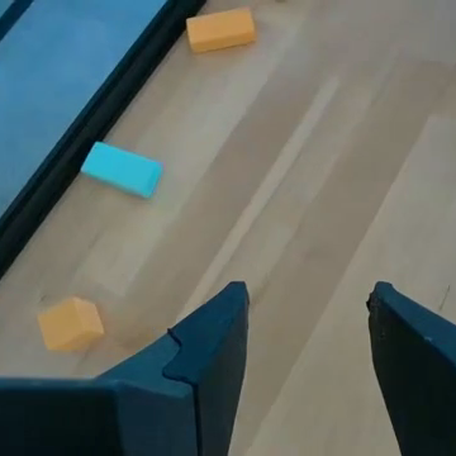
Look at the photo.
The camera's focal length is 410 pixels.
Determine whether the teal block at (122, 169) is within 40 cm of the end-effector fingertips. yes
What is the lateral distance, with direction, from the gripper tips to the orange cube at (70, 323)? left 15.3 cm
Still short of the orange cube at (70, 323) after the jaws advance 11 cm straight ahead? yes
In the eye-in-hand camera, how far vertically is the orange block at (221, 28) from the gripper's approach line? up 10.4 cm
What's the approach distance from the fingertips to the orange block at (221, 28)? 32.3 cm
How much lateral travel brings the tool tip in line with the orange block at (221, 28)? left 5.7 cm
